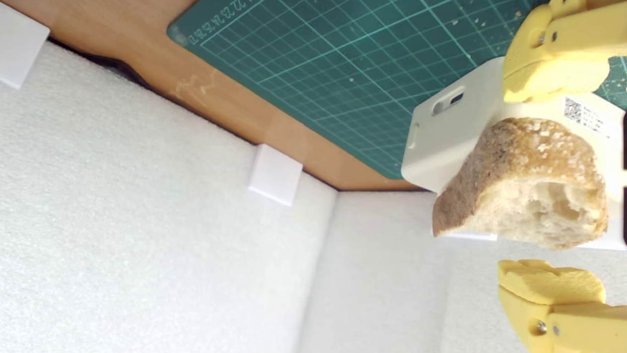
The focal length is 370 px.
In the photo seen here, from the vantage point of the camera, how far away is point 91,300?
0.365m

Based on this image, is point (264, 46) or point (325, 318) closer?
point (264, 46)

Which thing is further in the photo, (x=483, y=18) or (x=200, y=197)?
(x=200, y=197)

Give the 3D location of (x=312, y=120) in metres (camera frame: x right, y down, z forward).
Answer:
(-0.001, -0.061, 0.397)

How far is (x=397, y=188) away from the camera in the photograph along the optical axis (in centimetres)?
51.8

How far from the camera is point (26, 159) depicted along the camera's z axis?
1.136 feet

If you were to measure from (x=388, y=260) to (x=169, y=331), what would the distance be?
0.279 m

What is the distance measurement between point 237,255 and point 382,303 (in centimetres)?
19.4

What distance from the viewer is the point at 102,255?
375mm

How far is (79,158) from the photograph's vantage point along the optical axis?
374 mm

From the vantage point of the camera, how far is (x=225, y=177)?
1.536 feet

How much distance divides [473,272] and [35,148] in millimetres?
468

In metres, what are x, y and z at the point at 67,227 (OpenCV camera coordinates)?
(-0.244, 0.050, 0.359)

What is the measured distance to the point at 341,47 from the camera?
270 millimetres

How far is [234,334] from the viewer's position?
45.9 cm

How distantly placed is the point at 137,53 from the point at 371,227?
0.359 m

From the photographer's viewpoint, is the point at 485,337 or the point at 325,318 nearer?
the point at 485,337
